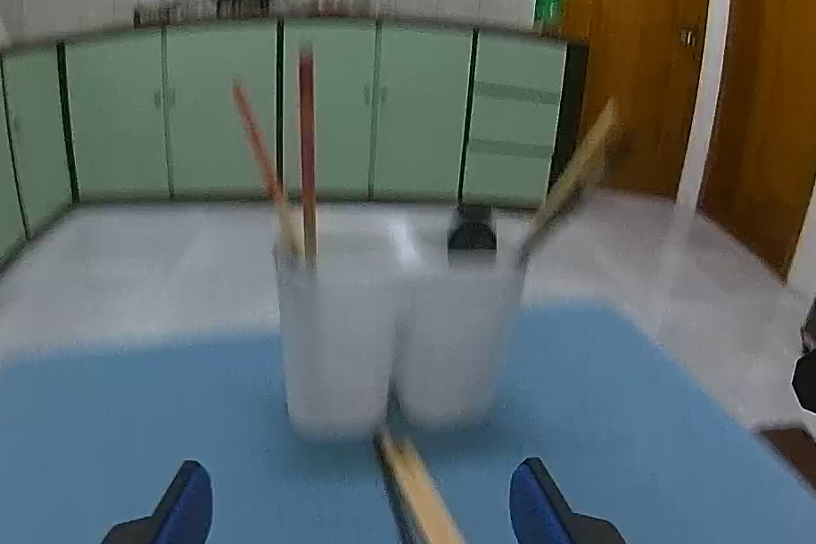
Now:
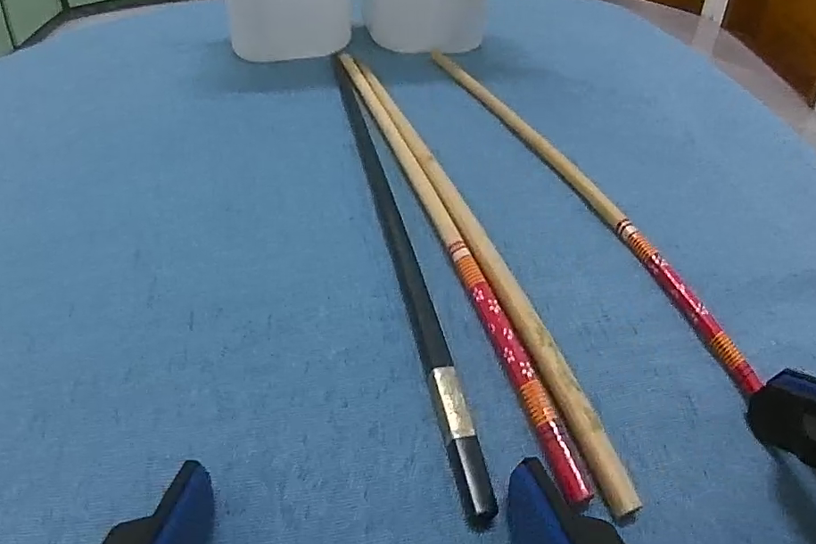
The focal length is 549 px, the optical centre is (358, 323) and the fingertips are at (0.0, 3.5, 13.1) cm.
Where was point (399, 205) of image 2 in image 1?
out of view
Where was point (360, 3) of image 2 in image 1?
[391, 367]
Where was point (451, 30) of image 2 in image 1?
[468, 401]
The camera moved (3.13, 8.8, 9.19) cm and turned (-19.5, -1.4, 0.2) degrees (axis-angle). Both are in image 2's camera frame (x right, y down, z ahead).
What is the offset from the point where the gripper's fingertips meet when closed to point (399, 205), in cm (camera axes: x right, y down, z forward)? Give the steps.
Match in image 1: out of view, so can't triangulate
Estimated depth ≈ 18.3 cm
Right of the camera = (x − centre x) × depth / focal length = (399 − 358) × 18.3 / 549 = 1.4 cm
Down from the camera = (y − centre y) × depth / focal length = (205 − 323) × 18.3 / 549 = -3.9 cm
Offset = (right, down, depth) − fingertips = (1.4, -3.9, 18.3) − (0.0, 3.5, 13.1) = (1.4, -7.4, 5.2) cm
Between the fingers? no
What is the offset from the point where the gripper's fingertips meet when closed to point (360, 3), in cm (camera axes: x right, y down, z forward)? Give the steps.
Match in image 1: (391, 367)
Lens distortion: too large to triangulate
Estimated depth ≈ 28.2 cm
Right of the camera ≈ 0.1 cm
Down from the camera ≈ -18.8 cm
Offset = (right, down, depth) − fingertips = (0.1, -18.8, 28.2) − (0.0, 3.5, 13.1) = (0.1, -22.3, 15.1) cm
Between the fingers? no
